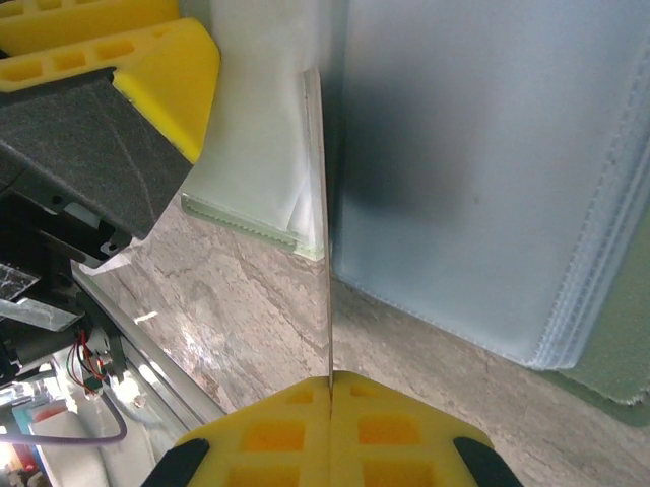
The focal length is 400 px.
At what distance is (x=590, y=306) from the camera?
0.266 ft

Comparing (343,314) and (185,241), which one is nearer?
(343,314)

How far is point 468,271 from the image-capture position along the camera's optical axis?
0.317 ft

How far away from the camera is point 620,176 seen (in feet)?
0.235

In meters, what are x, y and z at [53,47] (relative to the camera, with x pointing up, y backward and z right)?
(0.064, -0.127, -0.089)

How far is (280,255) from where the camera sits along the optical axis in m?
0.150

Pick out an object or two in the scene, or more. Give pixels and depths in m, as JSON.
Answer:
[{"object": "sleeve", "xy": [488, 184], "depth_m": 0.089}]

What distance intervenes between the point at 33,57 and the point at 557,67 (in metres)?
0.128

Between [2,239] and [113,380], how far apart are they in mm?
341

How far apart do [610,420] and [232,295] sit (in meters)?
0.148

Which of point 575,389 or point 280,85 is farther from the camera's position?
point 280,85

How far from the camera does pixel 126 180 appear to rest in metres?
0.120

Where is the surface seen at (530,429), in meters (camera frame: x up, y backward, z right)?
(-0.047, -0.099, 0.052)

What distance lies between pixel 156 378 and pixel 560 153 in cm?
32.5

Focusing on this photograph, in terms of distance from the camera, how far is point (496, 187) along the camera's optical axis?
8.8 cm

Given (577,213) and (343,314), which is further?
(343,314)

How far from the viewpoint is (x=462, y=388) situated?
11.0 cm

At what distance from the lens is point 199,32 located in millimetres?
124
